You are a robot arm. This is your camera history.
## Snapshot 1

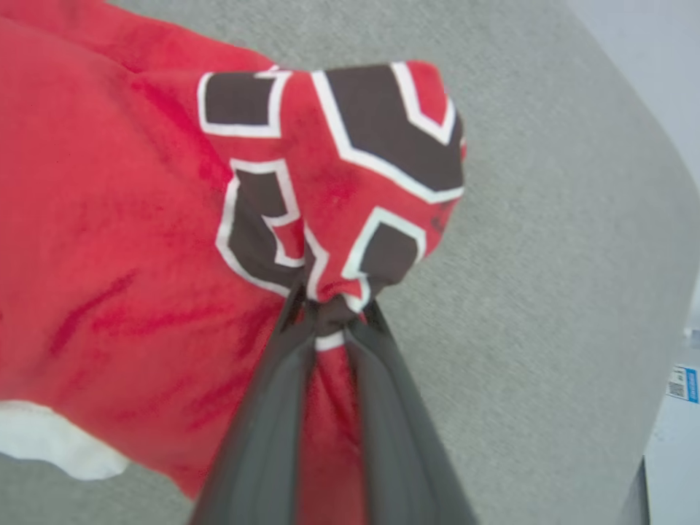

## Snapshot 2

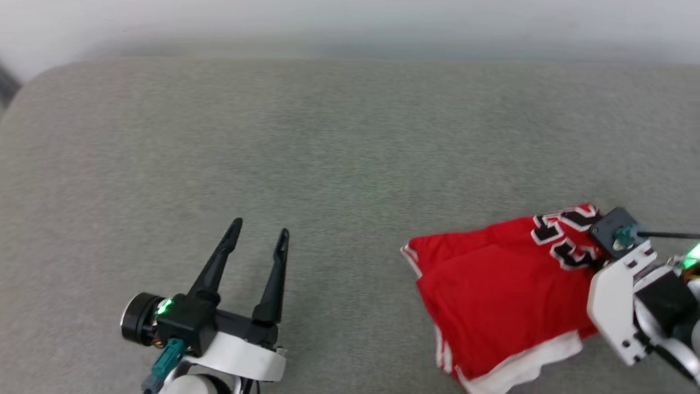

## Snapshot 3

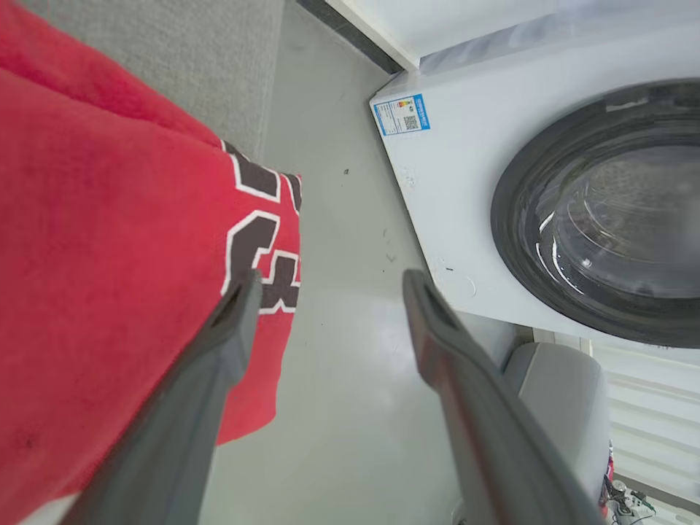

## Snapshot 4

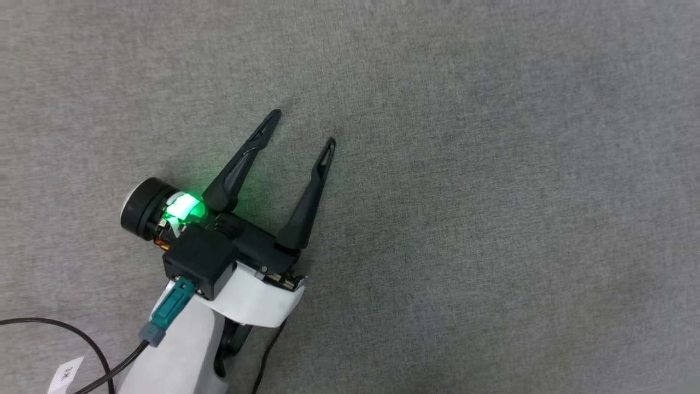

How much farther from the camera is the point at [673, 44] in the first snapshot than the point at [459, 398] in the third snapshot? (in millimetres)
323 mm
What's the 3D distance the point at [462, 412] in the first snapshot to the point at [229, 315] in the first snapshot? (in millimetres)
around 154 mm
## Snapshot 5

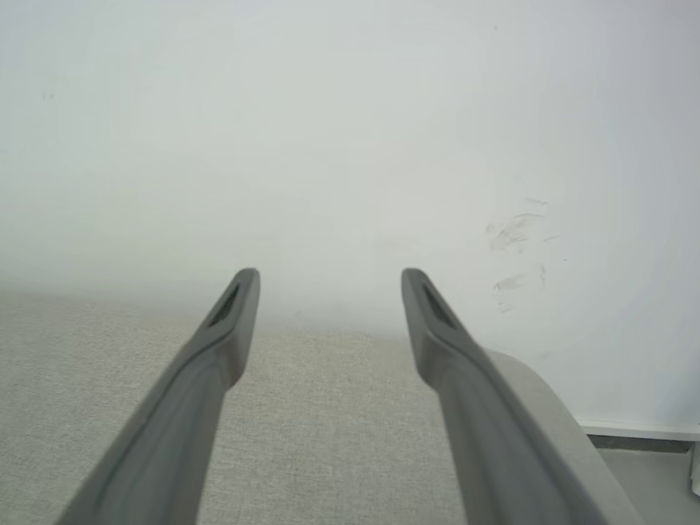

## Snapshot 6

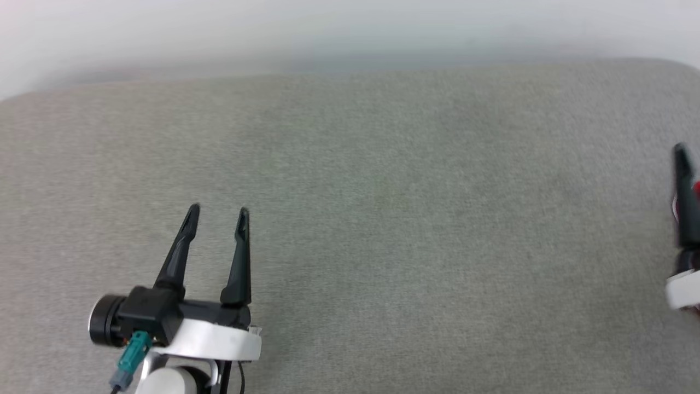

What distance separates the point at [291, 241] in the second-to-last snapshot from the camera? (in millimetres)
around 581 mm
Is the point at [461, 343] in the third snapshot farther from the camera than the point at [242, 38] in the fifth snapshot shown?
no
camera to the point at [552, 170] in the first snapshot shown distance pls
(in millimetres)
around 242 mm
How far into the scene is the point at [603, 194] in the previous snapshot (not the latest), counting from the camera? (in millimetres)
around 557 mm
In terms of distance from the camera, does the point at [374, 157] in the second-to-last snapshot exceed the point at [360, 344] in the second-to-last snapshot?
yes
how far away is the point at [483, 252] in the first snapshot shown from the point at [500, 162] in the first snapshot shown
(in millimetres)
around 58 mm
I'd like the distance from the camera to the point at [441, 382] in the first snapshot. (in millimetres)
around 200 mm
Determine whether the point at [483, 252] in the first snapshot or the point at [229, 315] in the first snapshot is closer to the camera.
the point at [229, 315] in the first snapshot
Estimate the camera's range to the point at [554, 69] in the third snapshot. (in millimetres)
around 468 mm
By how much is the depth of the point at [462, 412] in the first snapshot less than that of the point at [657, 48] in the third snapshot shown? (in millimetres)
218 mm
